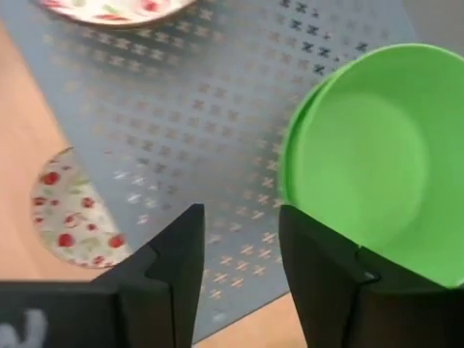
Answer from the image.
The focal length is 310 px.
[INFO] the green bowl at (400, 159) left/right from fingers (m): right 0.10
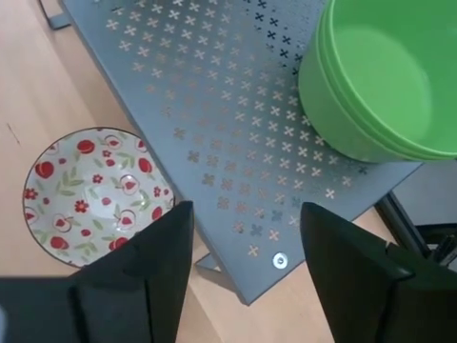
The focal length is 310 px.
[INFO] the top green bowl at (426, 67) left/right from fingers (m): right 0.14
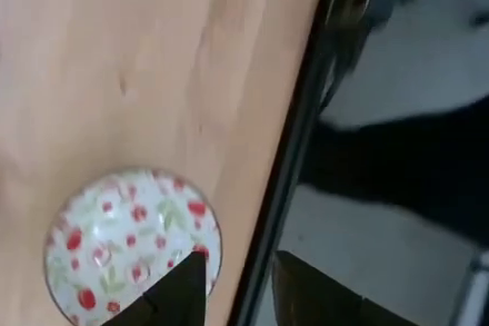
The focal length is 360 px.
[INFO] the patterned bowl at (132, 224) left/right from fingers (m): left 0.06
